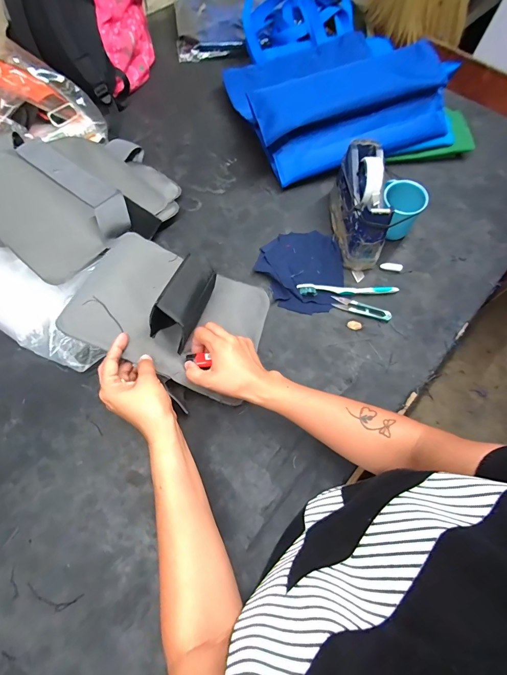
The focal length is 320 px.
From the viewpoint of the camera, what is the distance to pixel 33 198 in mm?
527

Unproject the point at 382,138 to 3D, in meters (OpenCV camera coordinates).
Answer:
(0.274, -0.423, 0.686)

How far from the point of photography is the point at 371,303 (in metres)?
0.558

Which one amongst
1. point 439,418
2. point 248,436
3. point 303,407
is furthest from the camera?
point 439,418

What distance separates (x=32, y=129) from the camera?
2.075 feet

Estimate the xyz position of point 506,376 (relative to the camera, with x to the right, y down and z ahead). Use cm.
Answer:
(105.8, 16.2, 135.6)

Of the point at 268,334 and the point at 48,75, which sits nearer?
the point at 268,334

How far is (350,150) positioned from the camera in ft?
1.882

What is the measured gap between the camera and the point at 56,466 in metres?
0.443

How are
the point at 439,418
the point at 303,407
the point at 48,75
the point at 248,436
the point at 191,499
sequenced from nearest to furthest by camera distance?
the point at 191,499, the point at 303,407, the point at 248,436, the point at 48,75, the point at 439,418

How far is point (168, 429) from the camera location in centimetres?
36.0

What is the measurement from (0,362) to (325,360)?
20.00 inches

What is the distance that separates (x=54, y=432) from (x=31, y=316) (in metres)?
0.188

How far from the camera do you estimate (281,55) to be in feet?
2.648

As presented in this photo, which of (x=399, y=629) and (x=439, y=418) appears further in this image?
(x=439, y=418)

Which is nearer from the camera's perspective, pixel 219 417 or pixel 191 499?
pixel 191 499

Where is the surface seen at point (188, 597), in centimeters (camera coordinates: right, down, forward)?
(-5.9, 23.8, 29.7)

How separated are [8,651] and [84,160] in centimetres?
70.1

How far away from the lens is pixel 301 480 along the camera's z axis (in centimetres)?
43.8

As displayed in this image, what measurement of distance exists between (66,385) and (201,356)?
0.218 metres

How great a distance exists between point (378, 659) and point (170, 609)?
0.204 meters

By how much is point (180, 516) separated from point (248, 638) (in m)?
0.131

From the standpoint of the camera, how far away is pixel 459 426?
4.474 feet
